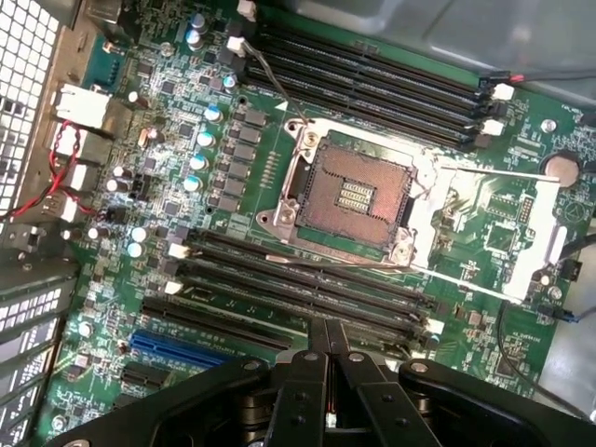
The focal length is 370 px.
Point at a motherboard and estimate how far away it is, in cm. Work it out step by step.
Pixel: (425, 179)
Opposite edges: (84, 219), (557, 254)
Span in the image = √((557 − 84)² + (254 − 219)²) = 474 px
Physical span ≈ 24.7 cm
Depth = focal length × physical span / span in the image = 370 × 24.7 / 474 = 19.3 cm
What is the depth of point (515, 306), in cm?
22.0
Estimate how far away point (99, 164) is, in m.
0.209
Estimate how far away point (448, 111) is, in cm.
21.4
